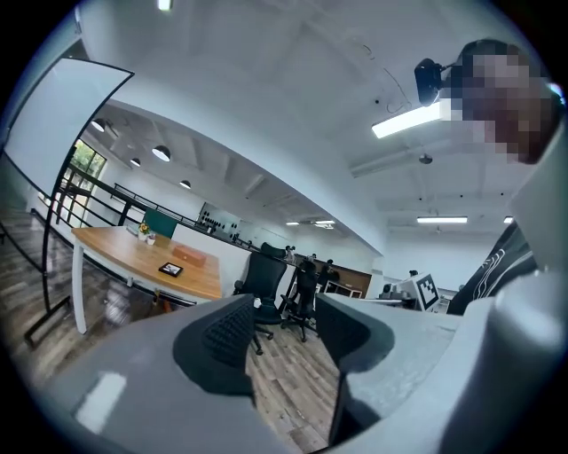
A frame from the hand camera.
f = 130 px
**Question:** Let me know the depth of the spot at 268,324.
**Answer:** approximately 117.2 cm

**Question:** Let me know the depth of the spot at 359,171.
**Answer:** approximately 279.8 cm

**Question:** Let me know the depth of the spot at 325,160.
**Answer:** approximately 255.4 cm

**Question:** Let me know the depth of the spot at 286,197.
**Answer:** approximately 572.1 cm

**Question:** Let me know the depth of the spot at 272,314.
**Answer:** approximately 130.6 cm

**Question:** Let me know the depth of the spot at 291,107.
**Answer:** approximately 201.6 cm

